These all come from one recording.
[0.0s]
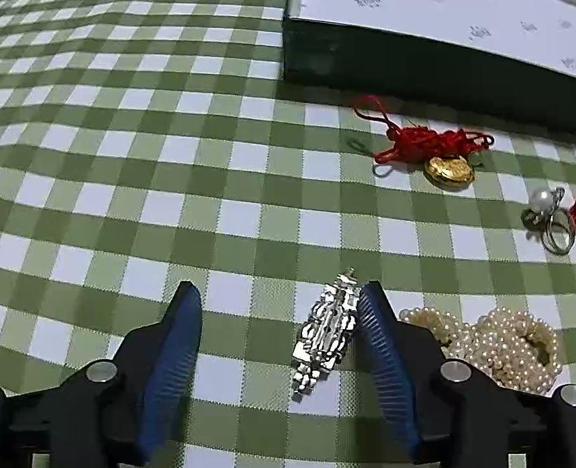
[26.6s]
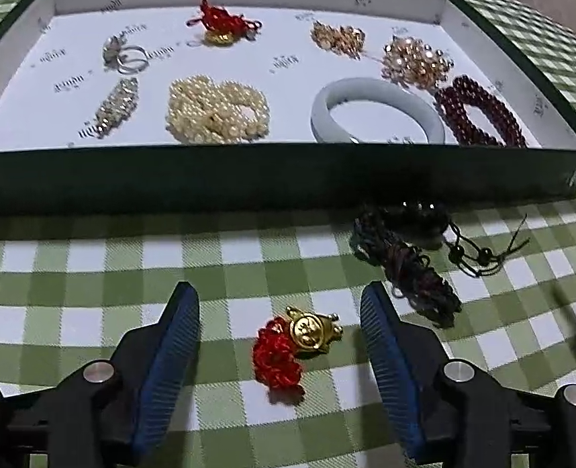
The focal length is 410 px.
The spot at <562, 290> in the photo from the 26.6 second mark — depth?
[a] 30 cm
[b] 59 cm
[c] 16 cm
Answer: c
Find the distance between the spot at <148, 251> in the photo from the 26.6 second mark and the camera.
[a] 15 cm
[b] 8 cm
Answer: a
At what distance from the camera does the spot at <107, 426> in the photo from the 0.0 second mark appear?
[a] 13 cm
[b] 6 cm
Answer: b
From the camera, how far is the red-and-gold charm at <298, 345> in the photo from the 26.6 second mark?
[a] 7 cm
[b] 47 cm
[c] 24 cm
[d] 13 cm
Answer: d
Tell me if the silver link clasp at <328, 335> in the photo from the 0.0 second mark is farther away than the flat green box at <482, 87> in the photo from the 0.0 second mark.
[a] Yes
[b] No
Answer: b
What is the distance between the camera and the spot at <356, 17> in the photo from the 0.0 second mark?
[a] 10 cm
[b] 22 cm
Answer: b
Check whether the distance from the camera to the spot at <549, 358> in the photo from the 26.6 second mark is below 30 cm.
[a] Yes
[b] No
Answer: a
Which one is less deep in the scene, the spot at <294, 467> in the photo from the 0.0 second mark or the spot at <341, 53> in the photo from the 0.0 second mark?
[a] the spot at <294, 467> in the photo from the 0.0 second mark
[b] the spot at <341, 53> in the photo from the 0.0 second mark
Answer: a
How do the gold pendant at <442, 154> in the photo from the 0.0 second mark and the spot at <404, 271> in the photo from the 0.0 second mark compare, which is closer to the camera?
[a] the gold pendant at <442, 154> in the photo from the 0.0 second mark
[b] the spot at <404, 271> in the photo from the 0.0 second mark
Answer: b
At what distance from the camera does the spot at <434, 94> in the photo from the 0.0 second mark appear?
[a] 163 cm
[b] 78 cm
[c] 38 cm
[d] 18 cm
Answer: d
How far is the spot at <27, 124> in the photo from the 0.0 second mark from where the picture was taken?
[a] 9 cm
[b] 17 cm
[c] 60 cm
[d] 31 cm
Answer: b
